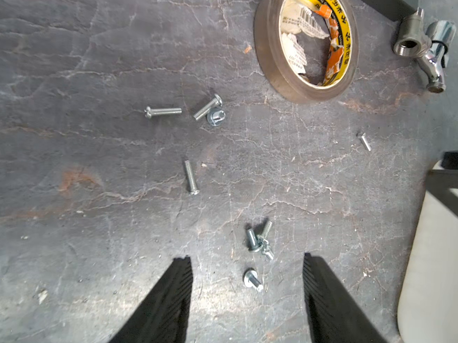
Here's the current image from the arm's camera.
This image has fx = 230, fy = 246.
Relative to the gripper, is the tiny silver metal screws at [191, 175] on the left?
Yes
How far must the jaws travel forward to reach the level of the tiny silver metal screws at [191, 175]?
6.8 centimetres
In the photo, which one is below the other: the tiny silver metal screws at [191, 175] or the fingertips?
The fingertips
